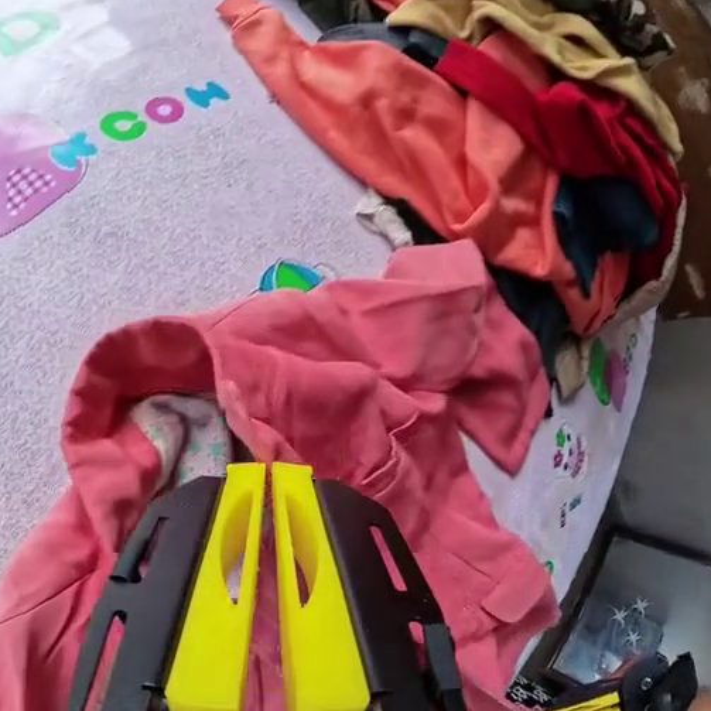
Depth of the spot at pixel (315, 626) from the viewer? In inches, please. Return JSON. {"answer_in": 2.5}
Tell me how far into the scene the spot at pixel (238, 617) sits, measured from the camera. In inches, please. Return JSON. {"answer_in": 2.5}
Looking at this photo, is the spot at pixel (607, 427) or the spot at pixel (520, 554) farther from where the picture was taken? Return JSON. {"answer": "spot at pixel (607, 427)"}
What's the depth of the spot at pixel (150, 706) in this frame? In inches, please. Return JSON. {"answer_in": 1.6}
